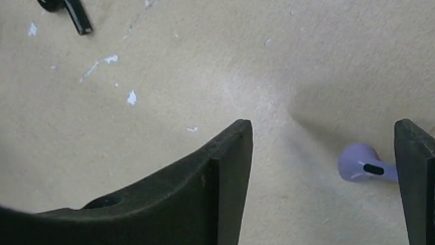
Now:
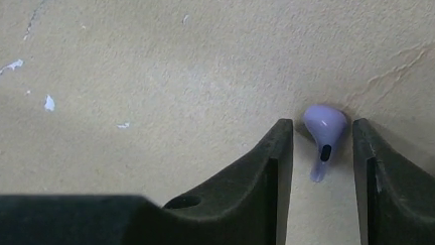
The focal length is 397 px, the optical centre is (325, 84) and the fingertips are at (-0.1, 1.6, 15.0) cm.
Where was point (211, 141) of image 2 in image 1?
[269, 158]
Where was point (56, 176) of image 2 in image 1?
[123, 165]
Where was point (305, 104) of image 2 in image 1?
[363, 138]
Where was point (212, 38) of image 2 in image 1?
[289, 63]
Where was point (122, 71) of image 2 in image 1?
[201, 79]
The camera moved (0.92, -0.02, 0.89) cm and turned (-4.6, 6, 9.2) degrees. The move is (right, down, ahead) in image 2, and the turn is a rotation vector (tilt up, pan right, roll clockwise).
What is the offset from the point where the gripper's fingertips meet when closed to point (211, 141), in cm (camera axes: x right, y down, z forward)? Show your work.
Match in image 1: (269, 158)
Lens distortion: small
With the camera's turn undone = (269, 158) rotated by (4.6, -6, -9.2) degrees = (237, 138)
Disparity in x = 237 − 211 = 26 px
Pixels from centre = 237 − 325 = -88 px
Depth = (focal length × move right − pixels from centre × move ahead) ÷ disparity = (397 × 0.92 − (-88) × 0.89) ÷ 26 = (365.24 − (-78.32)) ÷ 26 = 443.56 ÷ 26 = 17.1 cm
Right of the camera = (x − centre x) × depth ÷ focal length = (211 − 325) × 17.1 ÷ 397 = -4.9 cm
Down from the camera = (y − centre y) × depth ÷ focal length = (141 − 84) × 17.1 ÷ 397 = 2.5 cm
Offset = (right, down, depth) − fingertips = (-4.9, 2.5, 17.1) − (-0.1, 1.6, 15.0) = (-4.8, 0.9, 2.1) cm
Would the fingertips close on that exact spot? no
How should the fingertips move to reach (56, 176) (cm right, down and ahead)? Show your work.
Match in image 1: (123, 165)
Lens distortion: small
With the camera's turn undone = (123, 165) rotated by (4.6, -6, -9.2) degrees = (86, 172)
Disparity in x = 86 − 56 = 30 px
Pixels from centre = 86 − 325 = -239 px
Depth = (focal length × move right − pixels from centre × move ahead) ÷ disparity = (397 × 0.92 − (-239) × 0.89) ÷ 30 = (365.24 − (-212.71)) ÷ 30 = 577.95 ÷ 30 = 19.3 cm
Right of the camera ≈ -13.3 cm
Down from the camera ≈ 4.5 cm
Offset = (right, down, depth) − fingertips = (-13.3, 4.5, 19.3) − (-0.1, 1.6, 15.0) = (-13.2, 2.9, 4.3) cm
Would the fingertips close on that exact spot? no
